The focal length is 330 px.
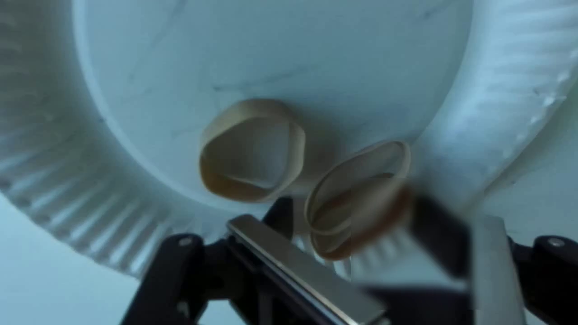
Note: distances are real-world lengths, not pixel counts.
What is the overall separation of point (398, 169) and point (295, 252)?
8.4 cm

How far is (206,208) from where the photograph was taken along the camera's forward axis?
6.44 inches

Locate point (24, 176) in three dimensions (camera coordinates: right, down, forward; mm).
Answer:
(-111, 5, 139)

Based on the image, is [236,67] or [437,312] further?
[236,67]

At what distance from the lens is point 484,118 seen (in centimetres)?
15.4

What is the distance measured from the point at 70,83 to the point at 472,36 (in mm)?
179

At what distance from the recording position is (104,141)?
0.152 m

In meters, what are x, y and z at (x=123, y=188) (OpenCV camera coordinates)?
(-0.079, 0.011, 0.156)

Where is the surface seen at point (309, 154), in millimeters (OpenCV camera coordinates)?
(9, -5, 159)

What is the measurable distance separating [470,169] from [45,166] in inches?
7.57

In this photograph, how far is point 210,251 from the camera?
0.114 m

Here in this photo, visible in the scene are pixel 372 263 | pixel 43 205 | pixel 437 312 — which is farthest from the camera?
pixel 372 263

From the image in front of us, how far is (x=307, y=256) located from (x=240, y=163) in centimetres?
7.3

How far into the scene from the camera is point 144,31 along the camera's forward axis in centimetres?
14.2

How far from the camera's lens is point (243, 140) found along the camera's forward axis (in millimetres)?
155

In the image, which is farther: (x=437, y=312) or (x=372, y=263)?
(x=372, y=263)

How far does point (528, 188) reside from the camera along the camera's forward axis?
16.7 cm

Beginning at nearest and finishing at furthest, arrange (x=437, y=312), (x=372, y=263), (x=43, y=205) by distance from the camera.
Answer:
1. (x=437, y=312)
2. (x=43, y=205)
3. (x=372, y=263)

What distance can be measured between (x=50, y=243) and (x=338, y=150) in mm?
144

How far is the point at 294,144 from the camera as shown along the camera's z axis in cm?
15.5

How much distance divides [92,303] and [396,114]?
17.6 centimetres

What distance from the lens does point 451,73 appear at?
0.501 feet

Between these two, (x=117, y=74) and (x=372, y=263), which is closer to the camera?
(x=117, y=74)
